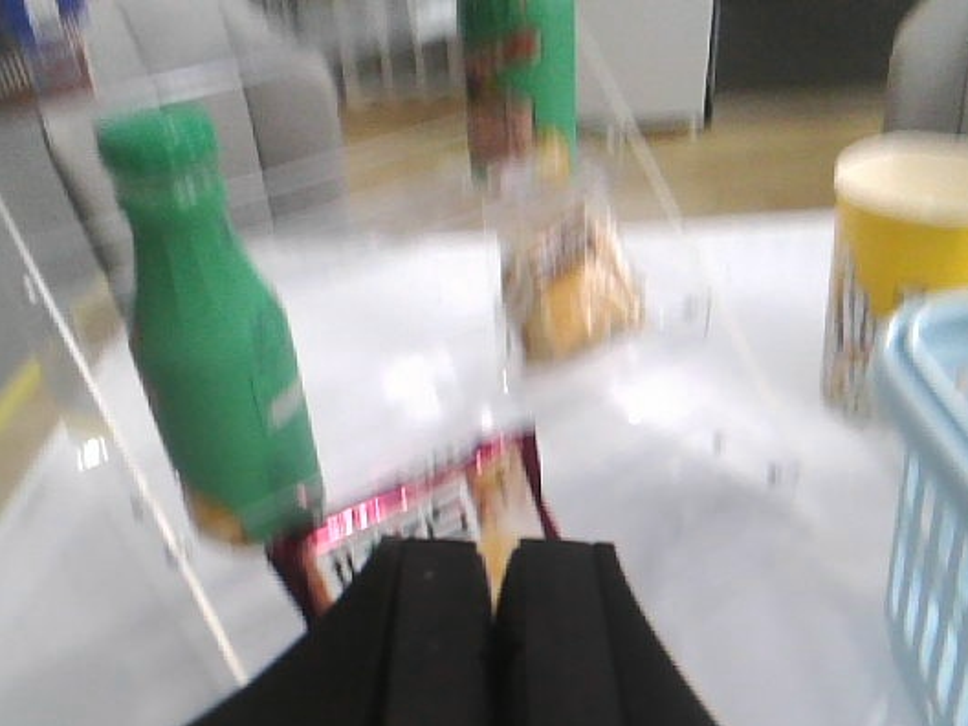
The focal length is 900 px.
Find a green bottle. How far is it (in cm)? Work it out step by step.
Position in the image: (209, 334)
Endpoints: (145, 111), (267, 537)
Size in the image = sqrt((267 - 145)**2 + (537 - 111)**2) = 443 px
Physical size ~ 19.0 cm
Depth = focal length * physical size / size in the image = 900 * 19.0 / 443 = 38.6 cm
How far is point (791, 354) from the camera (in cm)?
72.2
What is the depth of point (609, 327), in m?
0.523
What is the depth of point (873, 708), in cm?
45.5
